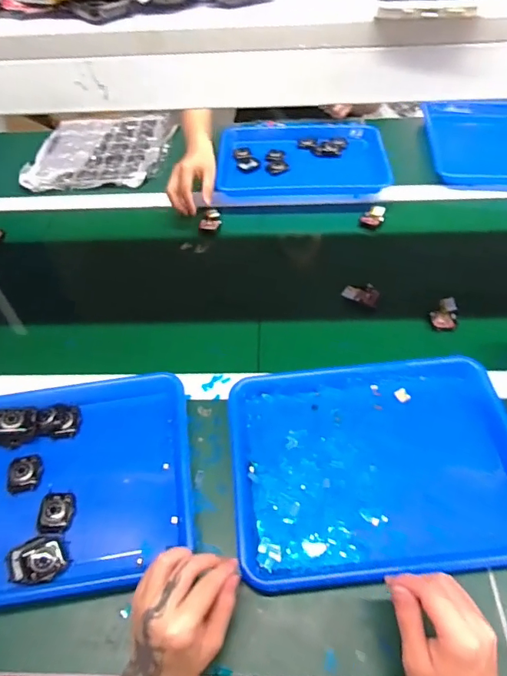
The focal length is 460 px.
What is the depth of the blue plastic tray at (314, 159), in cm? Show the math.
Edge pixels: (217, 159), (388, 159)
Real span ≈ 35.3 cm
Span in the image = 388 − 217 = 171 px
Distance from the camera = focal length × real span ÷ span in the image = 460 × 35.3 ÷ 171 = 95.0 cm
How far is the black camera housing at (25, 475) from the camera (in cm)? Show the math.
Edge pixels: (25, 456), (25, 492)
Real span ≈ 4.4 cm
Span in the image = 492 − 456 = 36 px
Distance from the camera = focal length × real span ÷ span in the image = 460 × 4.4 ÷ 36 = 56.2 cm
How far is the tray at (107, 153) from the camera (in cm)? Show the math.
Edge pixels: (24, 164), (165, 158)
Real span ≈ 31.5 cm
Span in the image = √((165 − 24)² + (164 − 158)²) = 141 px
Distance from the camera = focal length × real span ÷ span in the image = 460 × 31.5 ÷ 141 = 102.8 cm
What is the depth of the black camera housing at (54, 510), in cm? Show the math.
Edge pixels: (56, 492), (56, 533)
Real span ≈ 4.7 cm
Span in the image = 533 − 492 = 41 px
Distance from the camera = focal length × real span ÷ span in the image = 460 × 4.7 ÷ 41 = 52.7 cm
